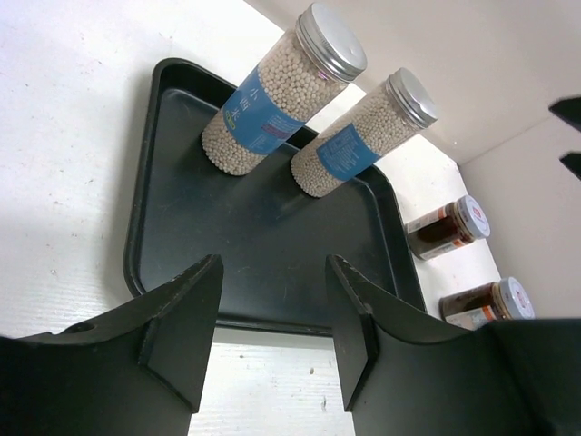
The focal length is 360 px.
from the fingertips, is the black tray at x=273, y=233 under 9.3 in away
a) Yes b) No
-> a
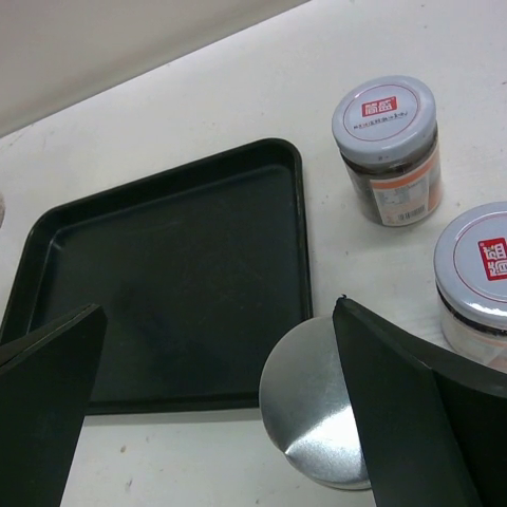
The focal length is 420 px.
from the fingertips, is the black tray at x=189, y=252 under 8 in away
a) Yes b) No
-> b
